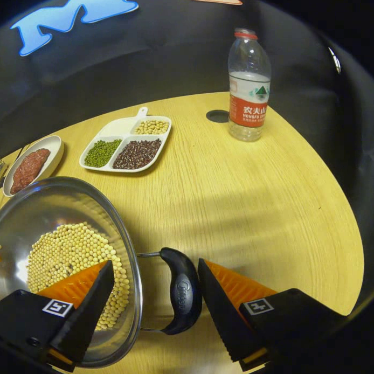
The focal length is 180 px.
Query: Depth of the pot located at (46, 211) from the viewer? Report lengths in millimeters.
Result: About 187mm.
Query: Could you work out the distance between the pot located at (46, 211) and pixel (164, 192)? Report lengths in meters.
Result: About 0.178m.
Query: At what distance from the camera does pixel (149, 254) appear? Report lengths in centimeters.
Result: About 17.6cm.
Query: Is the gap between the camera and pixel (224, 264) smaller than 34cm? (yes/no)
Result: Yes.
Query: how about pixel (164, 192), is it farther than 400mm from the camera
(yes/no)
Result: No.
